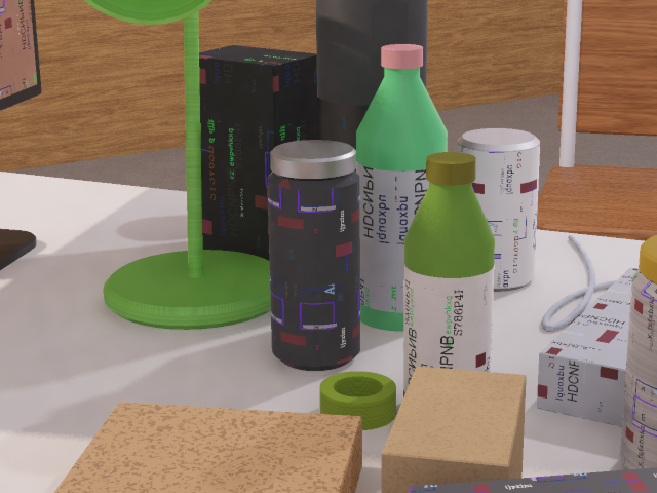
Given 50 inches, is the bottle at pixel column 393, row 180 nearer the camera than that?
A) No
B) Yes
B)
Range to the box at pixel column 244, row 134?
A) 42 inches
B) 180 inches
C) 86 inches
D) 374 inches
A)
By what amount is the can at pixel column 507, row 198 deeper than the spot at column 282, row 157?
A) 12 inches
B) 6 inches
B)
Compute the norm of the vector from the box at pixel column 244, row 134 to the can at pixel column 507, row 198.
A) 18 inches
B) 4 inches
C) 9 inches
C)
